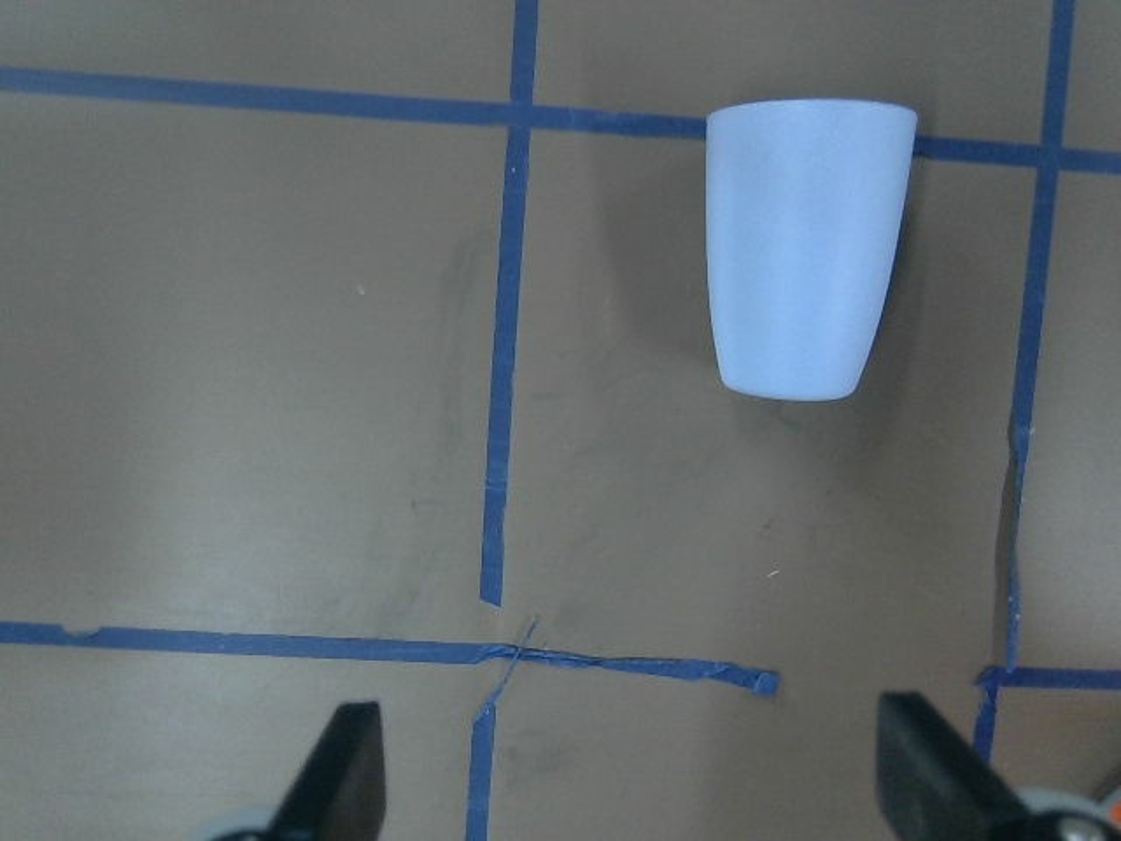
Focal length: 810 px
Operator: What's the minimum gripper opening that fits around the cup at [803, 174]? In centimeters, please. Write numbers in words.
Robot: Seven centimetres.
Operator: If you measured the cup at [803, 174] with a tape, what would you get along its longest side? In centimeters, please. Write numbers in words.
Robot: Eleven centimetres.
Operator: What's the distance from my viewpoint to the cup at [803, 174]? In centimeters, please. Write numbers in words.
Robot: Thirty centimetres.
